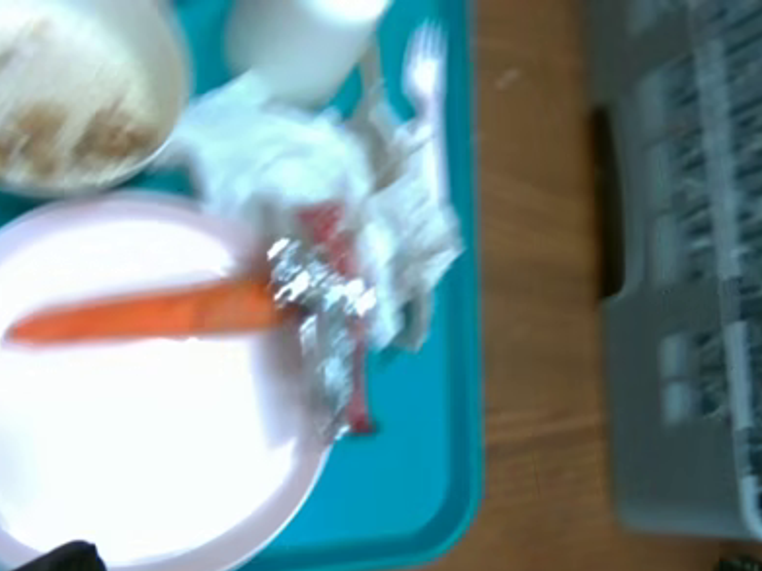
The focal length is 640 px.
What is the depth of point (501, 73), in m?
0.458
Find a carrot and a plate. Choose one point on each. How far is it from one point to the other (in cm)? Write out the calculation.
Carrot: pixel (223, 308), depth: about 30.1 cm
Plate: pixel (137, 447), depth: about 30.2 cm
Difference across the image: about 7.8 cm
Depth difference = 30.2 - 30.1 = 0.1 cm
Distance = sqrt(difference across the image^2 + depth difference^2) = sqrt(7.8^2 + 0.1^2) = 7.8 cm
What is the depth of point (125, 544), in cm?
29.4
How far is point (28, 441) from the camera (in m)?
0.279
